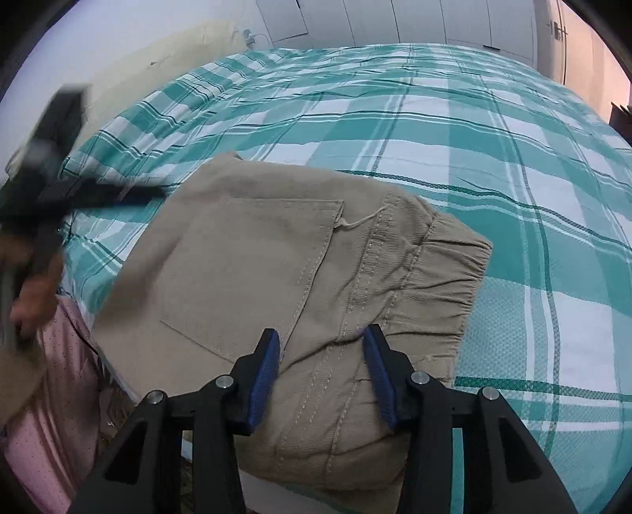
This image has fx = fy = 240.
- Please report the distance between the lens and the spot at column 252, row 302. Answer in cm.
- 13.5cm
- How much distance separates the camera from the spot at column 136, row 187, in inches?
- 5.1in
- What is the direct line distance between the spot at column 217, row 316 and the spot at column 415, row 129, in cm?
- 31.7cm
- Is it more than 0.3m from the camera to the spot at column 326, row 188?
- no
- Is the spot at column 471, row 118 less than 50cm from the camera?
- yes
